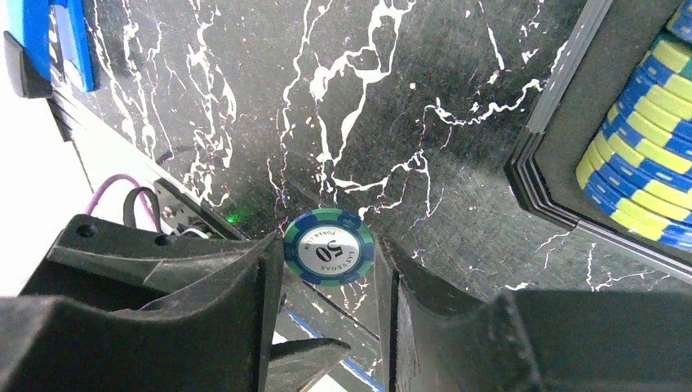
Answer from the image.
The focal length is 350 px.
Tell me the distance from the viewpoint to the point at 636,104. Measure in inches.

I'd estimate 3.1 in.

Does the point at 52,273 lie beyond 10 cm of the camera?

Yes

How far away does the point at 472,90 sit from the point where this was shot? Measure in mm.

Roughly 157 mm.

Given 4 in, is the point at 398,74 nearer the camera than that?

No

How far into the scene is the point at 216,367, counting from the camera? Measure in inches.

It's 2.6 in away.

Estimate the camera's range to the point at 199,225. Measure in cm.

It's 37.6 cm away.

